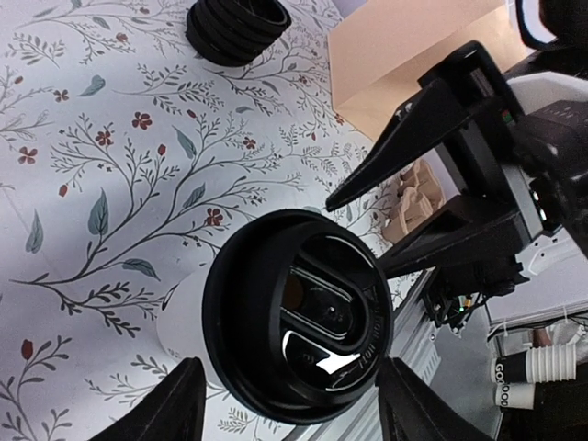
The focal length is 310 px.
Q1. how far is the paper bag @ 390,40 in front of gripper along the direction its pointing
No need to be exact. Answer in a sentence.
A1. In the pointing direction, the distance still to close between the jaws and the paper bag @ 390,40 is 36 cm.

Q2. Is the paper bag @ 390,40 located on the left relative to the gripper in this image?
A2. No

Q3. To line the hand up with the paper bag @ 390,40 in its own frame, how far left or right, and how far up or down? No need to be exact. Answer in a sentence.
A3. Aligning the claw with the paper bag @ 390,40 in the gripper's own frame takes 13 cm to the right and 14 cm up.

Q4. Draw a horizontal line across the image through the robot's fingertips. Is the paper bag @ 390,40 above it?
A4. Yes.

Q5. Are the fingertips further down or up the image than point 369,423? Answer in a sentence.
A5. The fingertips are further up in the image.

